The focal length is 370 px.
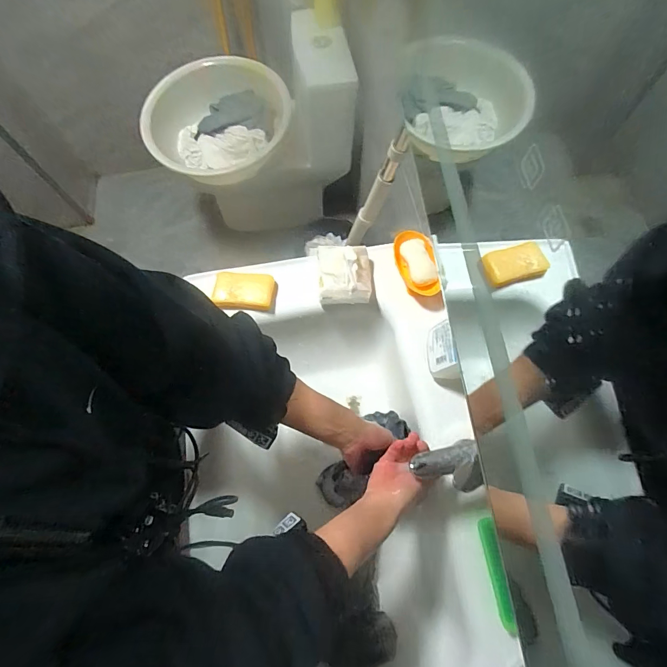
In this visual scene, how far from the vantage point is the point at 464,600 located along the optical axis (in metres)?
0.571

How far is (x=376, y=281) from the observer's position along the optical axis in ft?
2.324

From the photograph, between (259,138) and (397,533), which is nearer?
(397,533)

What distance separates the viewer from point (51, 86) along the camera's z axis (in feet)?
4.656

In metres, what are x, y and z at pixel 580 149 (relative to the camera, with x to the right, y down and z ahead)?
(1.081, -0.806, 1.642)

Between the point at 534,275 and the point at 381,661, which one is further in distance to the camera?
the point at 534,275

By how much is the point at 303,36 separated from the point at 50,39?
36.28 inches

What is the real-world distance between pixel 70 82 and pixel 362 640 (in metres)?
1.964

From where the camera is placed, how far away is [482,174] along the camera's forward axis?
174.8 cm

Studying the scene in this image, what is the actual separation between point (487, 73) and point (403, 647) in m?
1.533

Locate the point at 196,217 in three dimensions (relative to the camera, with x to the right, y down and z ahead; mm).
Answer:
(-629, -532, 1716)

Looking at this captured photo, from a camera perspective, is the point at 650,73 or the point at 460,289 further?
the point at 650,73

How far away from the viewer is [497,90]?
4.185 ft

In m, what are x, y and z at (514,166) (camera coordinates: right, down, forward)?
(0.840, -0.775, 1.739)

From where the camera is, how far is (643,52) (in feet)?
4.445

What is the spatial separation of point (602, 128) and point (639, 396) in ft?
5.405

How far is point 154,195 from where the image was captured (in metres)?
1.707

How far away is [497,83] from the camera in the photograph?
49.53 inches

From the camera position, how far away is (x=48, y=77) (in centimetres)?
140.0

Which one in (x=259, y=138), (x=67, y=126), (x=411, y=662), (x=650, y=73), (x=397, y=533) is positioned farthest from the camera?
(x=67, y=126)

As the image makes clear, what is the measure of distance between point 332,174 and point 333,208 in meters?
0.396

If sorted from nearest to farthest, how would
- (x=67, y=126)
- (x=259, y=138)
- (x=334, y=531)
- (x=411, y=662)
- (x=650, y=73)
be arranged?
1. (x=334, y=531)
2. (x=411, y=662)
3. (x=259, y=138)
4. (x=650, y=73)
5. (x=67, y=126)

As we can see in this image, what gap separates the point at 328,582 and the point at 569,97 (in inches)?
76.70
